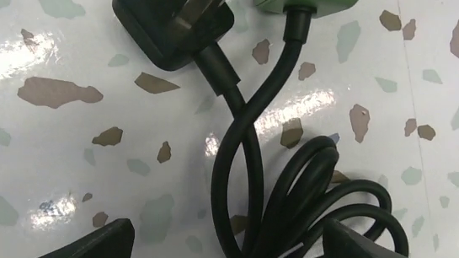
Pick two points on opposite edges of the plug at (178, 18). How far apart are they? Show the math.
True size ≈ 4.2 cm
Edge pixels: (119, 18), (233, 18)
Apparent size = 233 - 119 = 114 px
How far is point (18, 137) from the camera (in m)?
0.135
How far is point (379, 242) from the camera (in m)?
0.203
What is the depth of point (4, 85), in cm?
12.9
